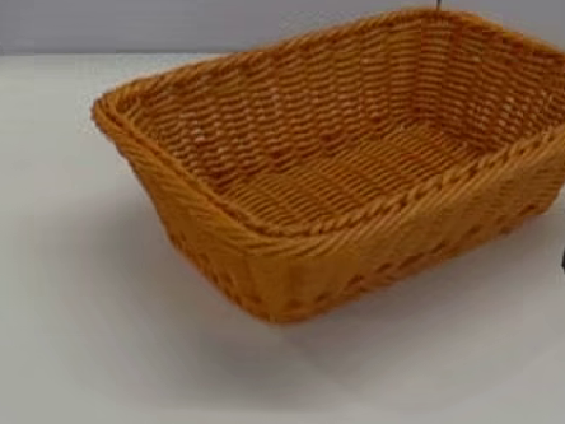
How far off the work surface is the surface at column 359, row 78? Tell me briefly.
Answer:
The surface at column 359, row 78 is 49 mm above the work surface.
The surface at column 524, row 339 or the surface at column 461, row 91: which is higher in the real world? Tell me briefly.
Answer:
The one that's higher is the surface at column 461, row 91.
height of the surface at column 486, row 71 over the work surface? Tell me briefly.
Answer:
The surface at column 486, row 71 is 60 mm above the work surface.
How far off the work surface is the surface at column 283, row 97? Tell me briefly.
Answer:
Measured up from the work surface, the surface at column 283, row 97 is at 53 mm.
